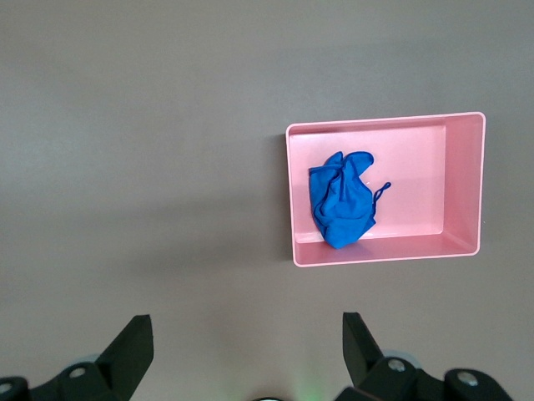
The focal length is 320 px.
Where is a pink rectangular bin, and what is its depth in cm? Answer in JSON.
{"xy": [429, 154], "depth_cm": 61.2}
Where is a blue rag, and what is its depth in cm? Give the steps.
Pixel: (344, 204)
Edge pixels: (327, 161), (368, 229)
Apparent size = sqrt((368 - 327)**2 + (229 - 161)**2) = 79 px
True size ~ 15.1 cm
Distance = focal length * true size / apparent size = 320 * 15.1 / 79 = 61.2 cm
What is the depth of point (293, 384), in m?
0.704
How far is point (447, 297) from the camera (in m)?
0.665
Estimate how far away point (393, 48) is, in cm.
57.8
